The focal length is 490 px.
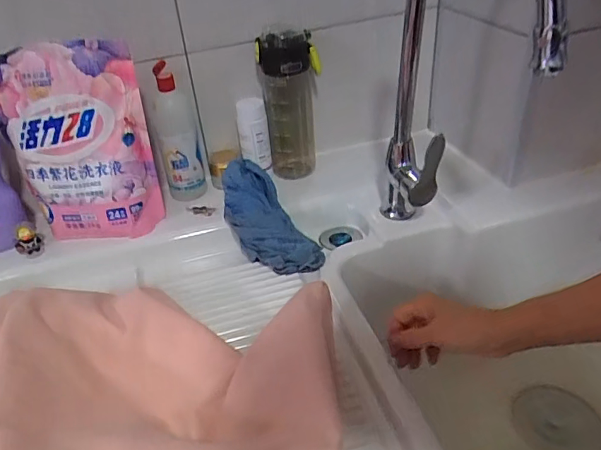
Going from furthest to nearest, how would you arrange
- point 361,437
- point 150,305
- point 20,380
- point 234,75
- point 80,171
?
point 234,75, point 80,171, point 150,305, point 361,437, point 20,380

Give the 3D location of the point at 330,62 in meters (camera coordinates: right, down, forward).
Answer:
(0.045, -0.246, 0.745)

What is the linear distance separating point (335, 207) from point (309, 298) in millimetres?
284

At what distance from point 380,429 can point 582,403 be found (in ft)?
1.251

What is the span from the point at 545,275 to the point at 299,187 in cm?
39.2

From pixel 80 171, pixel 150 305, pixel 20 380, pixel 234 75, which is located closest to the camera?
pixel 20 380

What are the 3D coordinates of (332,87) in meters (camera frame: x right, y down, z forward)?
(0.051, -0.218, 0.781)

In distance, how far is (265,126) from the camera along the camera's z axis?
76.8cm

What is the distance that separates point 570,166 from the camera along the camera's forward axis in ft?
2.460

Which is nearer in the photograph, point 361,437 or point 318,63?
point 361,437

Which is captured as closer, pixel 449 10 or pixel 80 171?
pixel 80 171

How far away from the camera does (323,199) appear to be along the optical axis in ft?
2.537

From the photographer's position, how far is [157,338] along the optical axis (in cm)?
50.0

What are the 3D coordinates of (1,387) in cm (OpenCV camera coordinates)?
(-24.5, 13.3, 38.6)

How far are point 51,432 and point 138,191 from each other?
0.384 m

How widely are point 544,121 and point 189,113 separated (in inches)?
19.55

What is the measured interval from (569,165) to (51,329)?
0.725 meters

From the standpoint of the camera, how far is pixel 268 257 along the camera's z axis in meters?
0.670

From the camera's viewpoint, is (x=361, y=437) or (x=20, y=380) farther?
(x=361, y=437)

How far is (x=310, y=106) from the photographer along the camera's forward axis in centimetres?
77.4

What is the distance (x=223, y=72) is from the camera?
0.814 m

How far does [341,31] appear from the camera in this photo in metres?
0.732

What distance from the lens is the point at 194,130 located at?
732 millimetres
